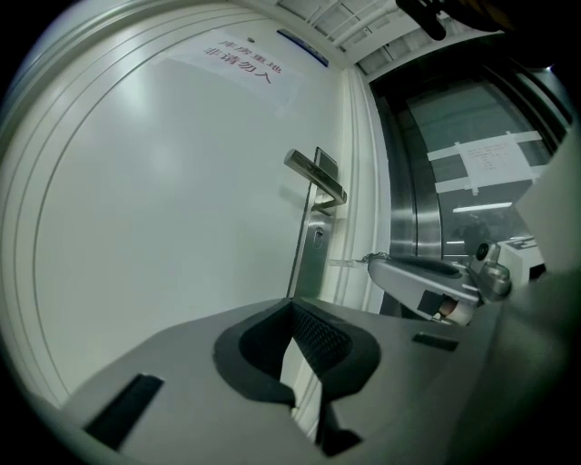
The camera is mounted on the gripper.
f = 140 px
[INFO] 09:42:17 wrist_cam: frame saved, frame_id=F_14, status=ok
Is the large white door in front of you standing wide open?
No, it looks closed.
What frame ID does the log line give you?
F_14
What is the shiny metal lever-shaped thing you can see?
It is a door handle.
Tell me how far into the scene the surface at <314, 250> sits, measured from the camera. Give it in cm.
24.8 cm
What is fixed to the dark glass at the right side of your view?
It is a sheet of white paper with writing on it, held up with strips of tape.
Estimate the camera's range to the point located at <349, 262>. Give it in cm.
26.9 cm
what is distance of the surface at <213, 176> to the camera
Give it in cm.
16.7 cm
